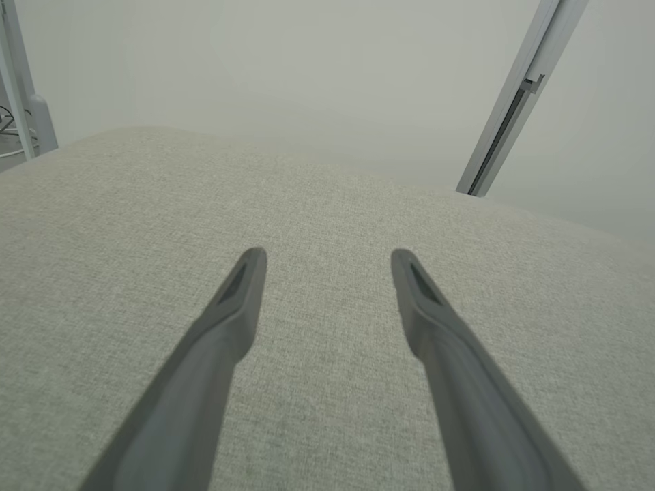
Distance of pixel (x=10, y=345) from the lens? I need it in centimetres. 17.2 centimeters
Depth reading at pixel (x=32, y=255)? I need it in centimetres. 22.3 centimeters
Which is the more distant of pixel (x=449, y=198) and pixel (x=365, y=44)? pixel (x=365, y=44)
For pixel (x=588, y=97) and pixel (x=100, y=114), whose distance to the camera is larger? pixel (x=100, y=114)
